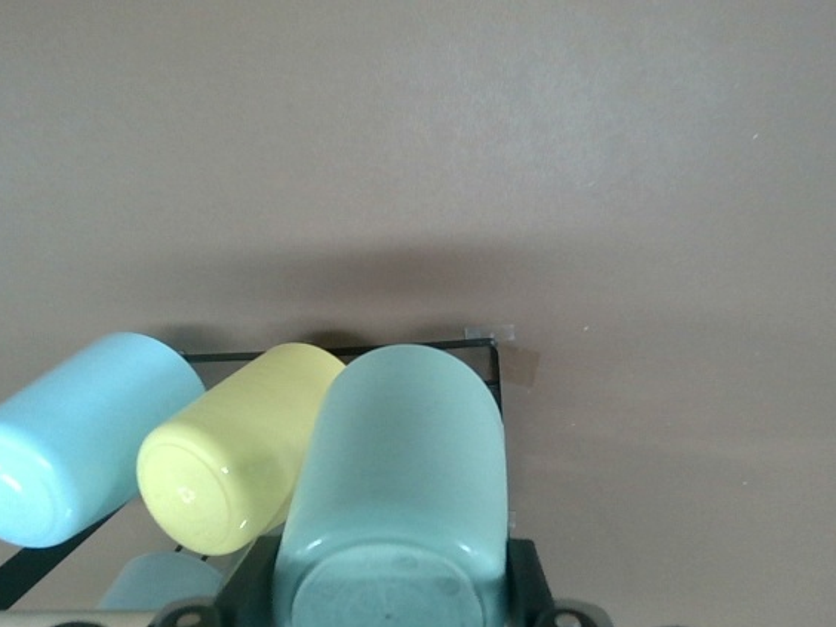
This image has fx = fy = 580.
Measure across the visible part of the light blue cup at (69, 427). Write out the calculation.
Physical span ≈ 6.3 cm
Endpoints: (37, 379), (121, 505)
Apparent span = √((121 − 37)² + (505 − 379)²) = 151 px
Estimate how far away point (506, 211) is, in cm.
32.9
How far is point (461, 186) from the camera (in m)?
0.326
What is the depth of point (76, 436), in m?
0.222
